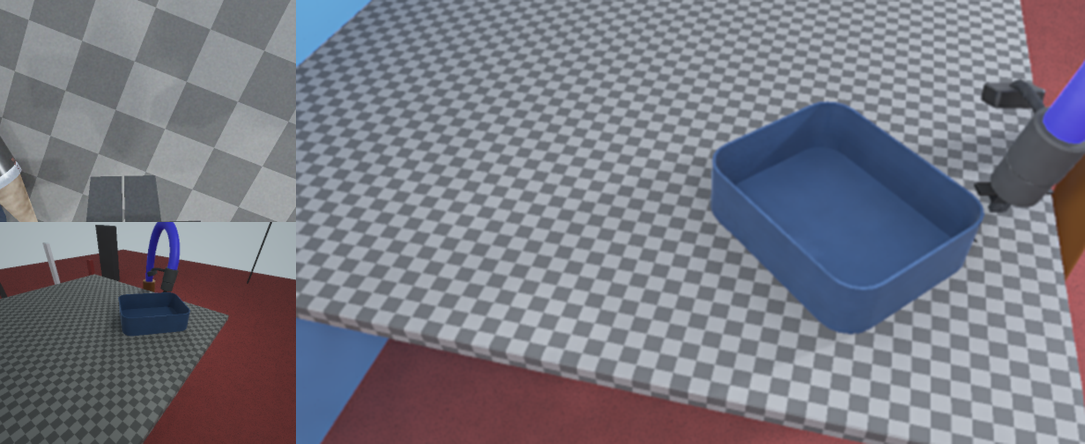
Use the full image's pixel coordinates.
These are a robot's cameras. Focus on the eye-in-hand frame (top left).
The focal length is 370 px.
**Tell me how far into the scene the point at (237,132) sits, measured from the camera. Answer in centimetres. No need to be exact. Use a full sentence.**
The distance from the camera to the point at (237,132) is 15 centimetres.

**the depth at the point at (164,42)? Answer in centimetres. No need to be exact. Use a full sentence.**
The z-distance from the camera to the point at (164,42) is 14 centimetres.

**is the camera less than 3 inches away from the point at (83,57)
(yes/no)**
no

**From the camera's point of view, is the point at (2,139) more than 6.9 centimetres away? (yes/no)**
yes

